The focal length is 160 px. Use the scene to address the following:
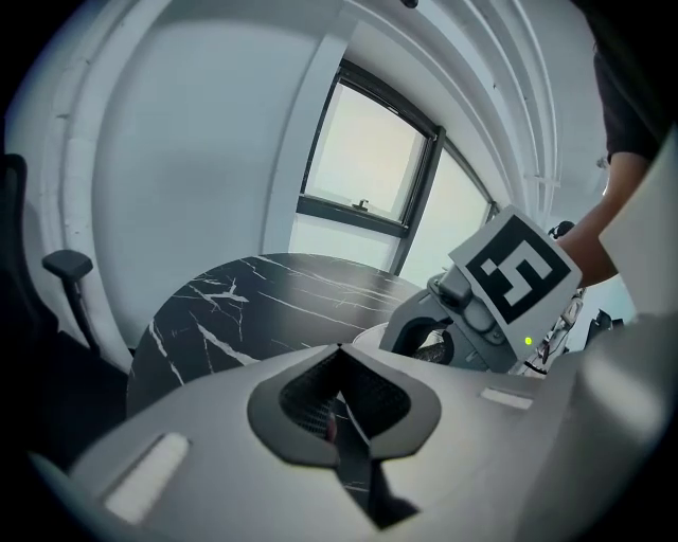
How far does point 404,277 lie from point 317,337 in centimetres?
137.1

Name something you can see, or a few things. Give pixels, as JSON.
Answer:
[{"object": "window", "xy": [366, 160]}]

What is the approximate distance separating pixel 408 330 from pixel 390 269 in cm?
120.1

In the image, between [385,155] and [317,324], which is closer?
[317,324]

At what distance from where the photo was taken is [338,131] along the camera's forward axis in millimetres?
741

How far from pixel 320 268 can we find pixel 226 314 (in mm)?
329

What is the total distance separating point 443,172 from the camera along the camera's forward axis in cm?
112.5

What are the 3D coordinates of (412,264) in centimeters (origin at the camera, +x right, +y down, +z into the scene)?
(70.6, -3.4, 142.2)

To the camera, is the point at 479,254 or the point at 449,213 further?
the point at 449,213

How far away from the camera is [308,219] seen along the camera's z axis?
889 millimetres

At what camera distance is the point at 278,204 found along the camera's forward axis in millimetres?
489

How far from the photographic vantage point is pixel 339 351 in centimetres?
9.8

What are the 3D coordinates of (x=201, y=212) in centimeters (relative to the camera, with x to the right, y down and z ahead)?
(-43.3, -17.7, 40.1)

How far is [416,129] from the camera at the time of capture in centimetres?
84.1

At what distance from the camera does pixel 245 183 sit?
0.425 metres

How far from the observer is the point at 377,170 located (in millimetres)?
944

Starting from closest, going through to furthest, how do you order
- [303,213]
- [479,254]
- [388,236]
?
[479,254], [303,213], [388,236]

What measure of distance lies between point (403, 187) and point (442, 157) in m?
0.531
